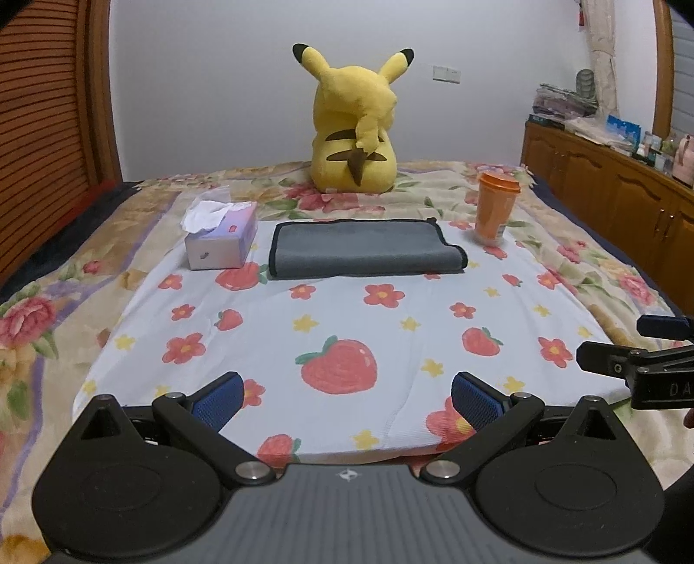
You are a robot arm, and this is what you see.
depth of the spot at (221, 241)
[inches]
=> 16.8 in
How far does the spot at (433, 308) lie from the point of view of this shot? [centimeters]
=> 39.4 cm
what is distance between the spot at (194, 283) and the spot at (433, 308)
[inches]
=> 12.8 in
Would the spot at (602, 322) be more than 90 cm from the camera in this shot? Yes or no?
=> no
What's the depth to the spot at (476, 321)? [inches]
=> 14.8 in
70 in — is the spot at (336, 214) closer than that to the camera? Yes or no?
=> yes
